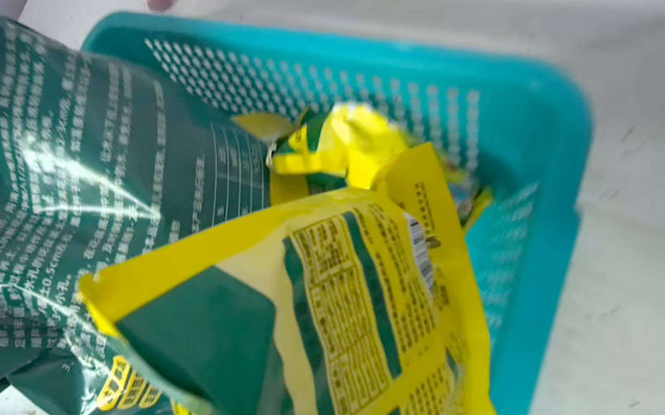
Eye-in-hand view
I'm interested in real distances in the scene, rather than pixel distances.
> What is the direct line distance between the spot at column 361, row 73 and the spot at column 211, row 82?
6 in
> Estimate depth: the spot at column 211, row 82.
15 in
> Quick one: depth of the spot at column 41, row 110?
8 in
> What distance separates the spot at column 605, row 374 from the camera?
12 in
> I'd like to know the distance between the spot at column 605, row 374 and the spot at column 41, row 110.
13 in
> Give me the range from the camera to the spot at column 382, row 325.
6 in
